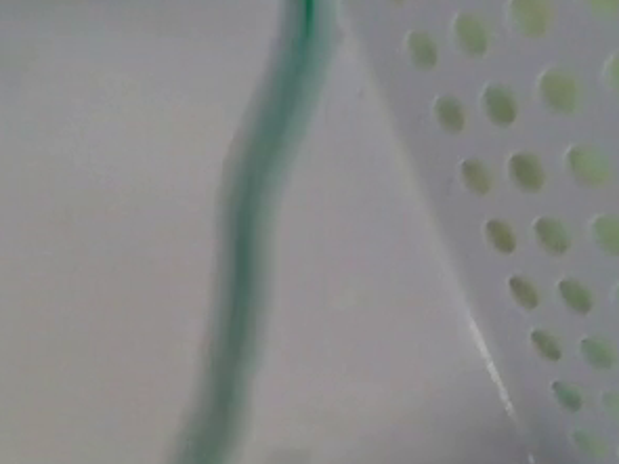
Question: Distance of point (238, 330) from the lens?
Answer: about 18.2 cm

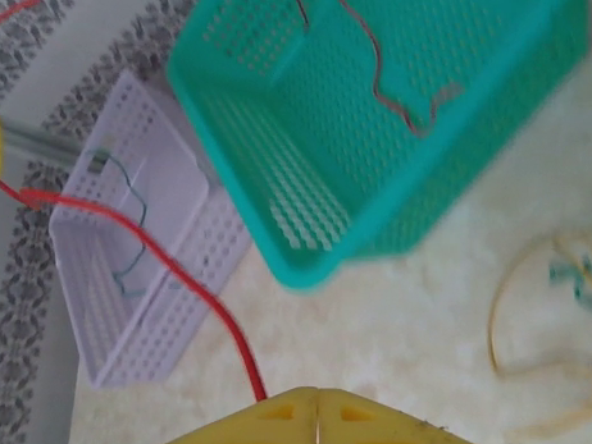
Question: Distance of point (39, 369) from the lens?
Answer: about 76.0 cm

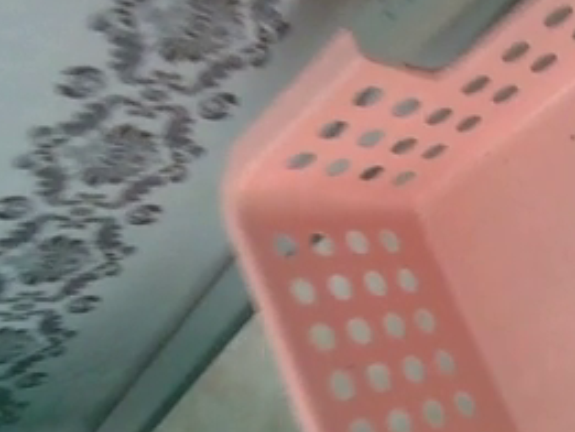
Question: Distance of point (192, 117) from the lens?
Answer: about 32.0 cm

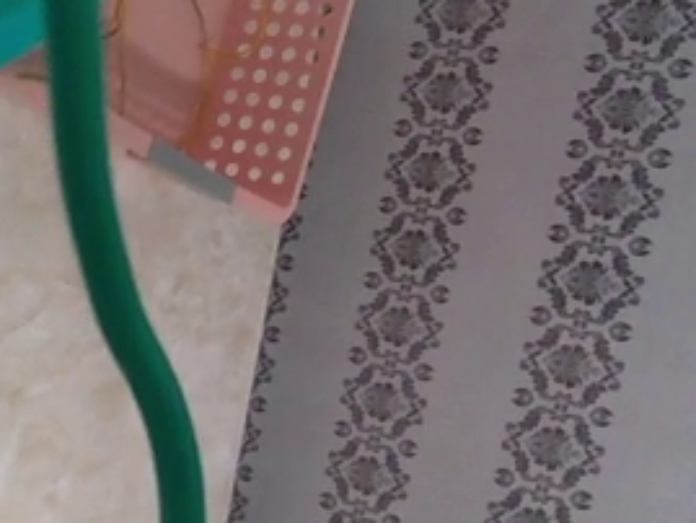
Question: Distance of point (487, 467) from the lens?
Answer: about 75.9 cm

